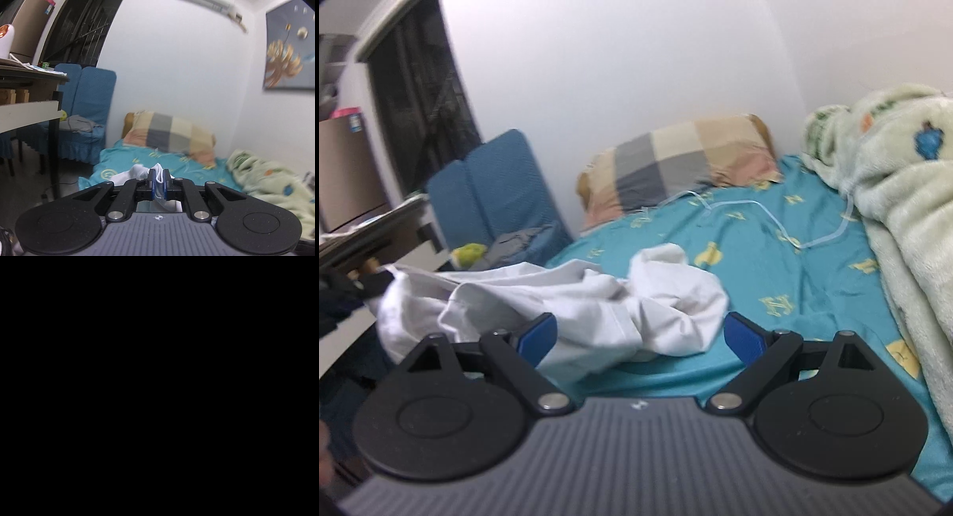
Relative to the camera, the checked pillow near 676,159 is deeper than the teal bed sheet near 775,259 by 0.532 m.
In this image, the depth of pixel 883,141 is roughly 0.296 m.
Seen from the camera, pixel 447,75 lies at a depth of 1.204 m.
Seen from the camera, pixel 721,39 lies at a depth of 1.023 m.
